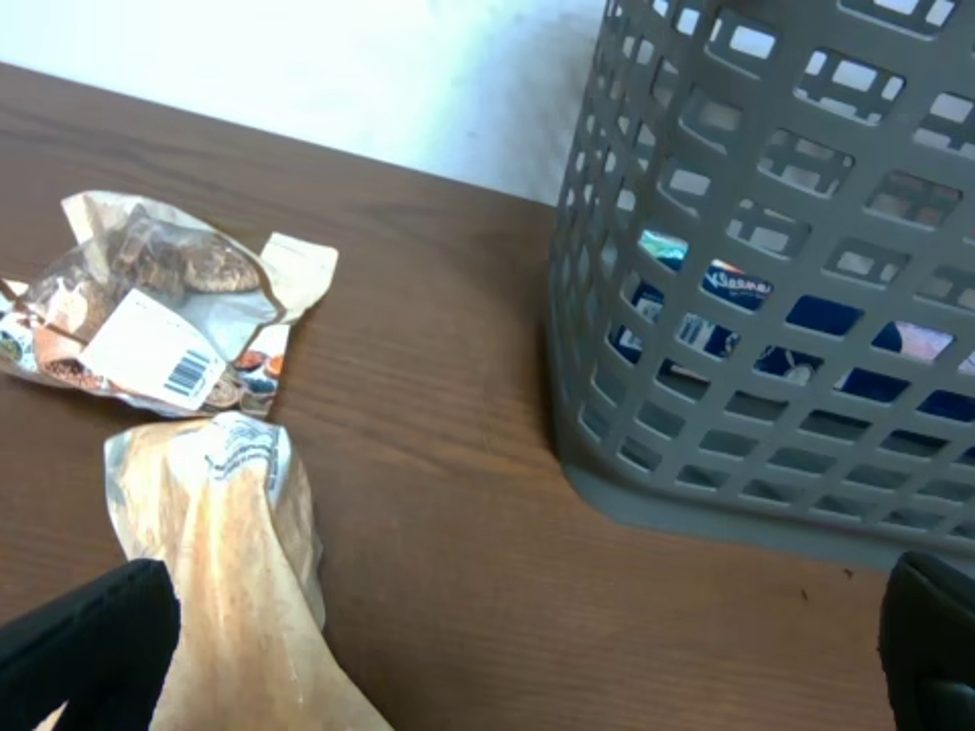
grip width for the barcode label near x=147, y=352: 49 mm.
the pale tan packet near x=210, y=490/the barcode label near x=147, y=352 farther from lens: The barcode label.
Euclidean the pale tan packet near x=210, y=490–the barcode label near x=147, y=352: 90 mm.
